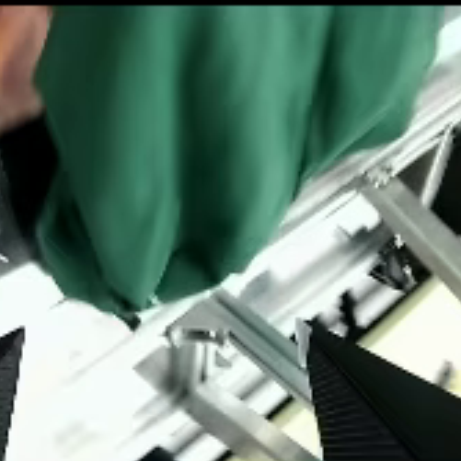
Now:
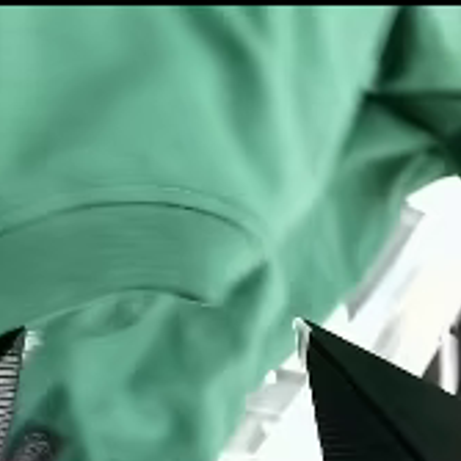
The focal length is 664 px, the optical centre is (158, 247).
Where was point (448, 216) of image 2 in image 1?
out of view
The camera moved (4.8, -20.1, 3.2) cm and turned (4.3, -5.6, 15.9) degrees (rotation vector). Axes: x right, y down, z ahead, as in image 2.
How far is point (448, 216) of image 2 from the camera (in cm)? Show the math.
Match in image 1: out of view, so can't triangulate
Depth ≈ 51.3 cm
